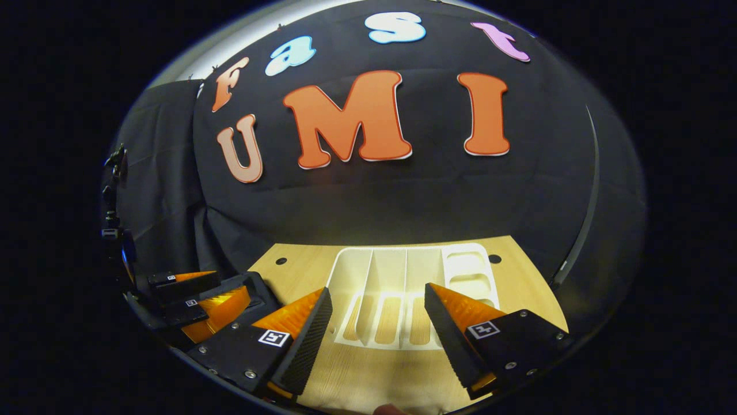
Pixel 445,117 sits 15.7 in from the camera.
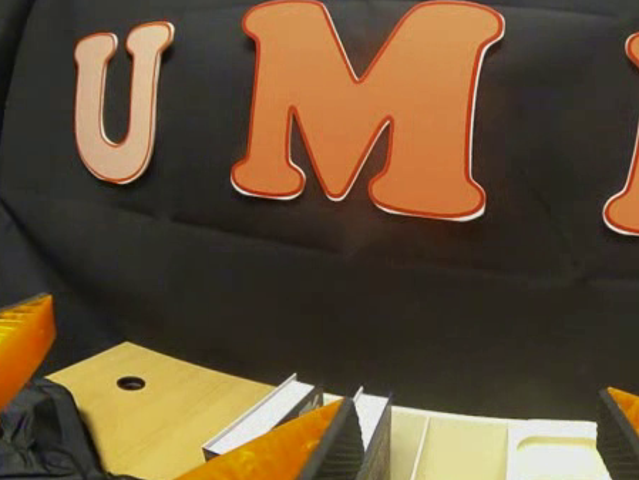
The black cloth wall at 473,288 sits 22.8 in from the camera.
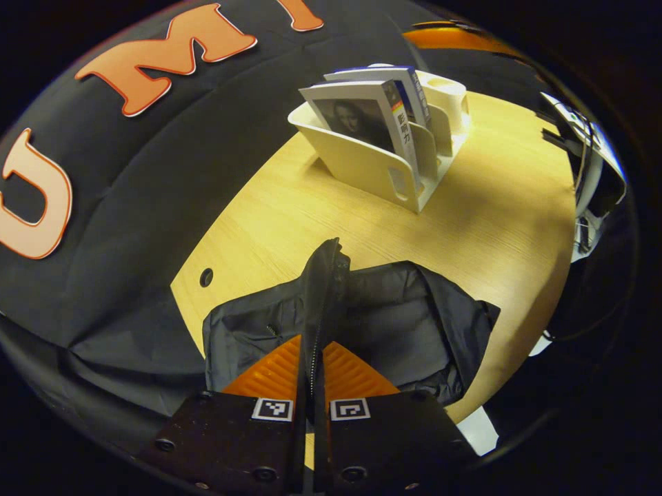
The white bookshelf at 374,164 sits 12.3 in from the camera.
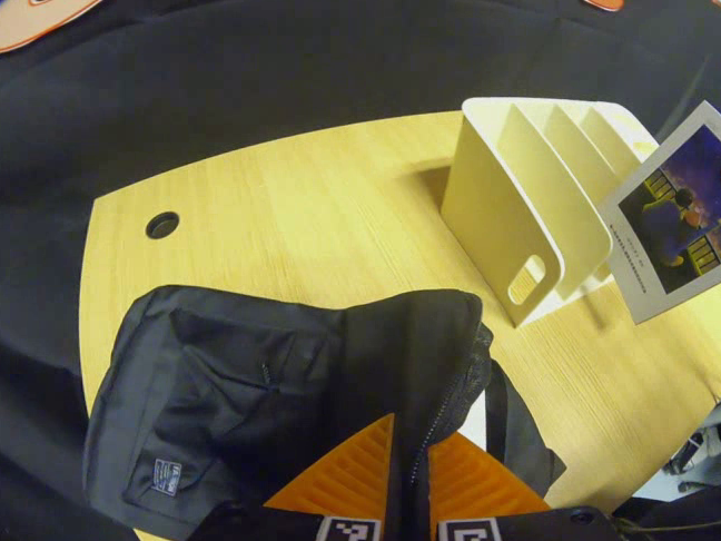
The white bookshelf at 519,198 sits 12.7 in from the camera.
